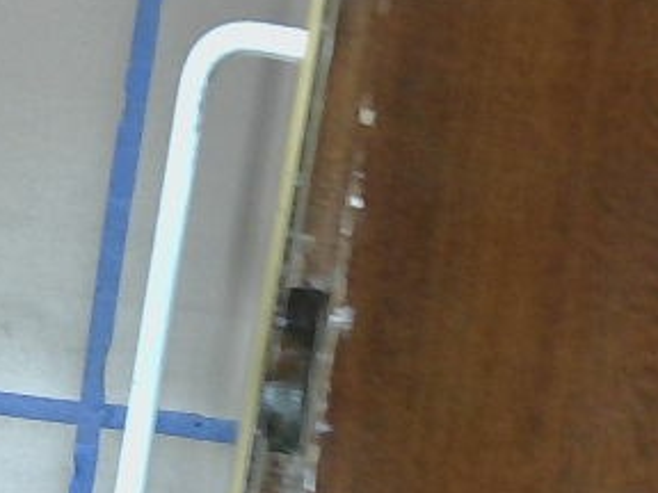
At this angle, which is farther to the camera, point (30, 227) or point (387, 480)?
point (30, 227)

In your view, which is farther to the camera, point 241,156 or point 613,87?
point 241,156

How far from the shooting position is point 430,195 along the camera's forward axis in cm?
23.5

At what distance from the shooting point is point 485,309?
0.780 ft

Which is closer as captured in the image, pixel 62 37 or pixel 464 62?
pixel 464 62

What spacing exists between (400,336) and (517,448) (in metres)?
0.037

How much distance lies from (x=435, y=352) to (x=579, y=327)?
0.033 metres

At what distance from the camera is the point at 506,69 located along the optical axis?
9.31 inches

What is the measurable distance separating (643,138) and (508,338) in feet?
0.175

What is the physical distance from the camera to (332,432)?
9.21 inches

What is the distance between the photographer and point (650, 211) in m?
0.242

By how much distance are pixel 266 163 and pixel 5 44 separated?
0.381ft

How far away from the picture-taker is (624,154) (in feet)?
0.791

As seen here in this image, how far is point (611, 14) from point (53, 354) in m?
0.279

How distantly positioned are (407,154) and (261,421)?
0.239 ft

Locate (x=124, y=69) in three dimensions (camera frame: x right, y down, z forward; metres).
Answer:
(-0.084, -0.072, 0.433)

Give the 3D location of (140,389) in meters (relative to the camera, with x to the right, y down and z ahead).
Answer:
(-0.057, 0.043, 0.316)

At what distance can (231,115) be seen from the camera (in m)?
0.439

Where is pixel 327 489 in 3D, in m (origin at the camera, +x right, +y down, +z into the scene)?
(0.000, 0.054, 0.234)

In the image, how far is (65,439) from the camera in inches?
17.13

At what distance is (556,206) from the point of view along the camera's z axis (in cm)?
23.9
